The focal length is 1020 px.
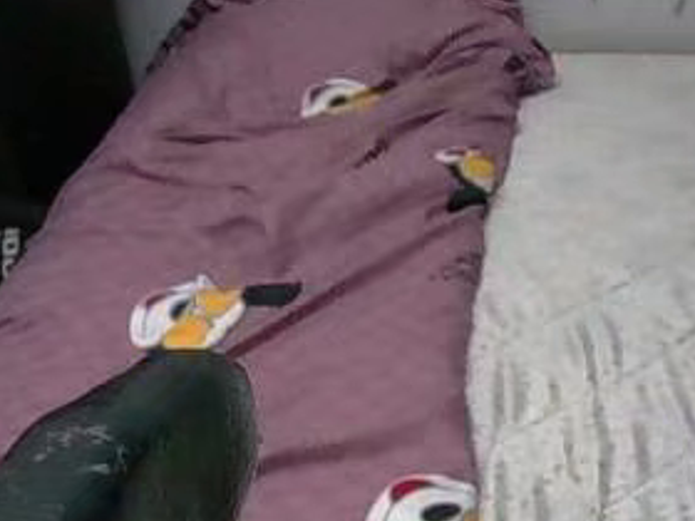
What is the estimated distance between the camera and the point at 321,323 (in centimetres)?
77.0

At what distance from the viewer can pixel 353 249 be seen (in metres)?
0.853

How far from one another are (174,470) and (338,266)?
749 mm

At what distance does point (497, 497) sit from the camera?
623 millimetres

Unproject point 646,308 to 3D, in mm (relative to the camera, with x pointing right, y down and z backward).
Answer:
(241, 39, -789)

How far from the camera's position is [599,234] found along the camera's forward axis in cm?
90.1

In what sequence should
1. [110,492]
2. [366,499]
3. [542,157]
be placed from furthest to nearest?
[542,157], [366,499], [110,492]

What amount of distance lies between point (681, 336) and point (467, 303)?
17.1 cm

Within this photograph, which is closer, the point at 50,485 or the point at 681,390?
the point at 50,485

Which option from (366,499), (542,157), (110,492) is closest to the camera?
(110,492)

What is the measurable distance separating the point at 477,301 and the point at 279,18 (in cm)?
54.8

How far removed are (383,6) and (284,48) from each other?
0.138m

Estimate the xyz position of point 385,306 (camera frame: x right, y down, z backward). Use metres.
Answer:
(0.031, 0.036, -0.784)

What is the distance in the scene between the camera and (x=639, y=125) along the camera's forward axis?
1.111 meters

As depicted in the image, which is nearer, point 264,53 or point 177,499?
point 177,499

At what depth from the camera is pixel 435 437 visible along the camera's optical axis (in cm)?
64.7

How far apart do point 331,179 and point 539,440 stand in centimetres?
37.1

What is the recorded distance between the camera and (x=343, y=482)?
616 millimetres

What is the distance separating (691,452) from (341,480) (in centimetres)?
23.1

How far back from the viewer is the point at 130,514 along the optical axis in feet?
0.241

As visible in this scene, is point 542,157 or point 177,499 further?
point 542,157

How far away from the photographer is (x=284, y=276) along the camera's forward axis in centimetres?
82.5

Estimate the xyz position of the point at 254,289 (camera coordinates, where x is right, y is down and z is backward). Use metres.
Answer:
(-0.071, 0.024, -0.816)
